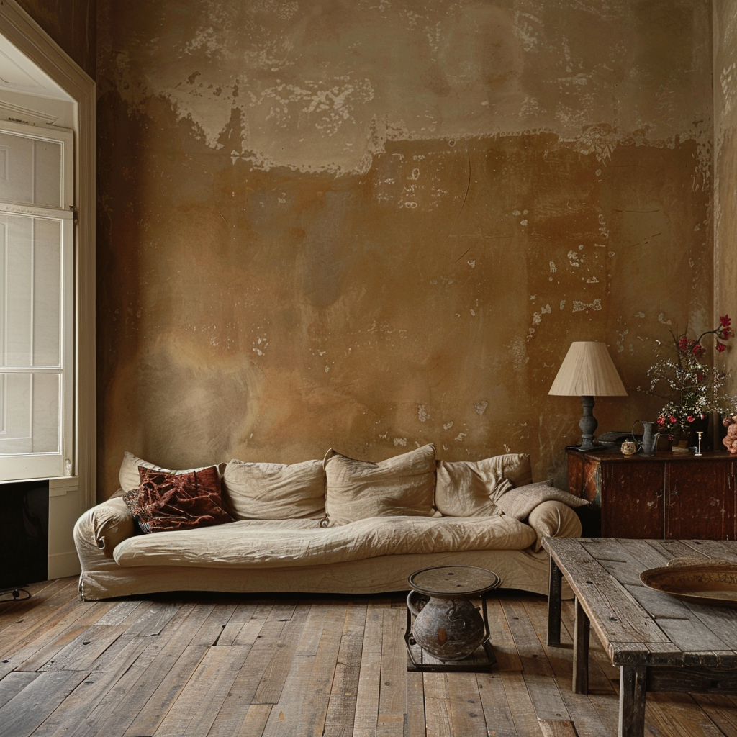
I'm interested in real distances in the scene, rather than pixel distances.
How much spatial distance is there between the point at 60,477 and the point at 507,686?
10.8ft

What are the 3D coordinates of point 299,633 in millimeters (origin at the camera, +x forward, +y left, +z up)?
(3314, 351, -1356)

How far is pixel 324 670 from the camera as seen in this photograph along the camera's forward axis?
9.39 feet

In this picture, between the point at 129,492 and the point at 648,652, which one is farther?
the point at 129,492

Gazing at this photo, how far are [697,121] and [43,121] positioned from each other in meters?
4.75

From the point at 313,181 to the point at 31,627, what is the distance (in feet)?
11.3

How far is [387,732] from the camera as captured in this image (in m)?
2.34

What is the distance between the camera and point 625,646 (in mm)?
1805

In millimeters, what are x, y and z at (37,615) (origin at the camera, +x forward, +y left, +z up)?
(3592, 1836, -1366)

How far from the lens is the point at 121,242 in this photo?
4922 millimetres

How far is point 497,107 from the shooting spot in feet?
16.1

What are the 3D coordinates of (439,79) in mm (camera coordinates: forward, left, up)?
(4926, -539, 2196)

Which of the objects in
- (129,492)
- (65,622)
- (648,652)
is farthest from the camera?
(129,492)

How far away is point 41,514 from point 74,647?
1.08 metres

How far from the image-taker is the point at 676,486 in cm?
417

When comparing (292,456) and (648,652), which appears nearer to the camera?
(648,652)

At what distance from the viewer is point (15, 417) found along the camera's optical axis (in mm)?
4348

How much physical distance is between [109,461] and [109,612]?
4.89 ft

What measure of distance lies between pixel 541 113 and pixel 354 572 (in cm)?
359

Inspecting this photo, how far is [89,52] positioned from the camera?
189 inches

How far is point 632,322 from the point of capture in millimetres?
4855

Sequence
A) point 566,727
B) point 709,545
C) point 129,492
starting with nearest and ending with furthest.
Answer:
point 566,727 < point 709,545 < point 129,492

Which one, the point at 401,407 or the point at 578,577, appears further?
the point at 401,407
